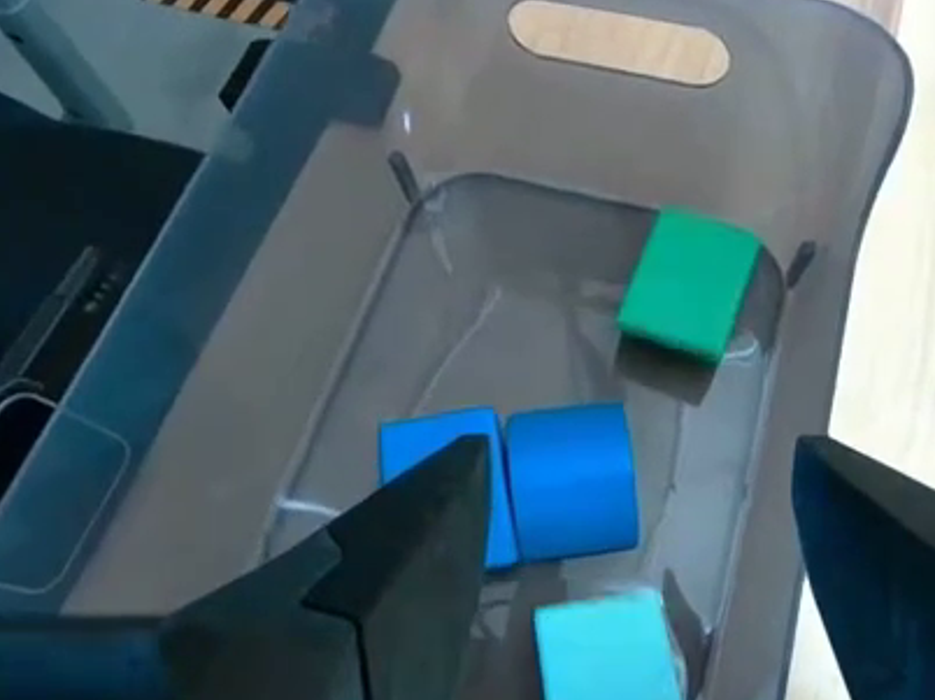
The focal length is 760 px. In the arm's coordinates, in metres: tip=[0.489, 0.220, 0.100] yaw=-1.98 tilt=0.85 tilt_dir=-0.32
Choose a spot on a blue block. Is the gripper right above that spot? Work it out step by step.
Blue block: pixel (571, 477)
Where the gripper would land: (649, 577)
Error right in the picture ≈ -0.017 m
Error up in the picture ≈ 0.018 m
Picture right, in the arm's axes = (cos(yaw), sin(yaw)) = (cos(-1.98), sin(-1.98)) = (-0.398, -0.917)
Picture up, in the arm's axes = (-sin(yaw), cos(yaw)) = (0.917, -0.398)
Move = error right · picture right + error up · picture up = -0.017 · (-0.398, -0.917) + 0.018 · (0.917, -0.398) = (0.023, 0.008) m
Goal = tip + move = (0.489, 0.220) + (0.023, 0.008) = (0.512, 0.228) m
Distance to move = √(0.023² + 0.008²) = 0.024 m
Lined up (within 0.02 m)? 0.024 ≥ 0.02, so no
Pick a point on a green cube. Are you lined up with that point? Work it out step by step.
Green cube: pixel (684, 298)
Where the gripper would land: (649, 577)
Error right in the picture ≈ 0.012 m
Error up in the picture ≈ 0.066 m
Picture right, in the arm's axes = (cos(yaw), sin(yaw)) = (cos(-1.98), sin(-1.98)) = (-0.398, -0.917)
Picture up, in the arm's axes = (-sin(yaw), cos(yaw)) = (0.917, -0.398)
Move = error right · picture right + error up · picture up = 0.012 · (-0.398, -0.917) + 0.066 · (0.917, -0.398) = (0.056, -0.037) m
Goal = tip + move = (0.489, 0.220) + (0.056, -0.037) = (0.545, 0.183) m
Distance to move = √(0.056² + (-0.037)²) = 0.067 m
Lined up (within 0.02 m)? 0.067 ≥ 0.02, so no
